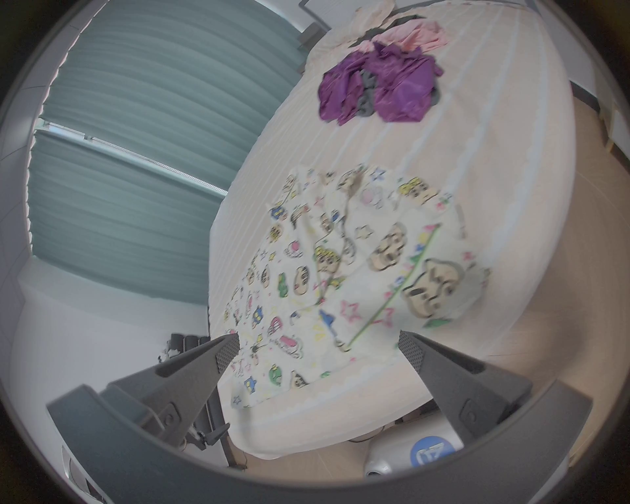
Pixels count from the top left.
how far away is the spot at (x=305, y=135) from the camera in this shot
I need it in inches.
Depth: 18.5 inches.

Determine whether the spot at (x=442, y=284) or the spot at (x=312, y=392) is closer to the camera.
The spot at (x=442, y=284) is closer.

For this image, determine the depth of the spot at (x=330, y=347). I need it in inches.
Looks like 7.5 inches.

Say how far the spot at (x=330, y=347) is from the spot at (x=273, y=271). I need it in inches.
8.7 inches or so.

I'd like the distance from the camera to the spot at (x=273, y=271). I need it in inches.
The depth is 14.5 inches.

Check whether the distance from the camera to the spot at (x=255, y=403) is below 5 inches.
No.

